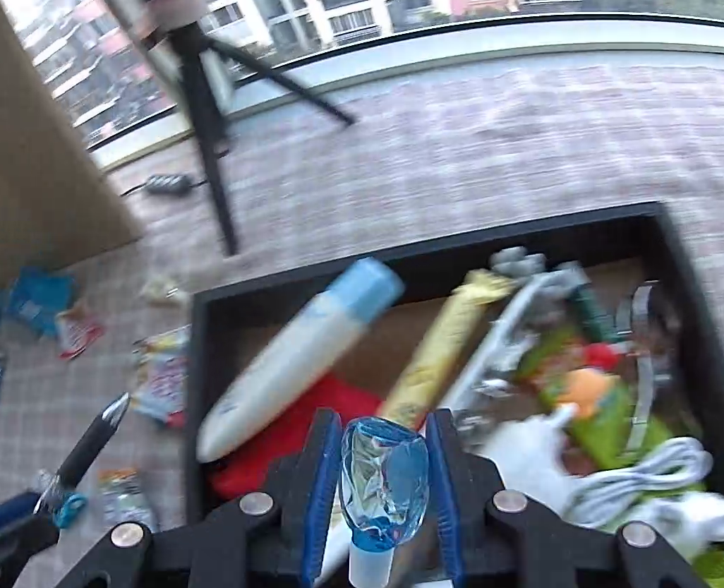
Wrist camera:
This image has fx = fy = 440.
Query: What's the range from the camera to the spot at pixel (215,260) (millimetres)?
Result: about 358mm
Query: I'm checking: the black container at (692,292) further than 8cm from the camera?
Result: yes
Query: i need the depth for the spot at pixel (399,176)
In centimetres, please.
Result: about 34.5cm
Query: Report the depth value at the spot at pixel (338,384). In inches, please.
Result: about 9.5in
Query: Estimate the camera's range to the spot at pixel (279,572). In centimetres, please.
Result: about 6.5cm
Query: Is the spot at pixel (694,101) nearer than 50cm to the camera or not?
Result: yes
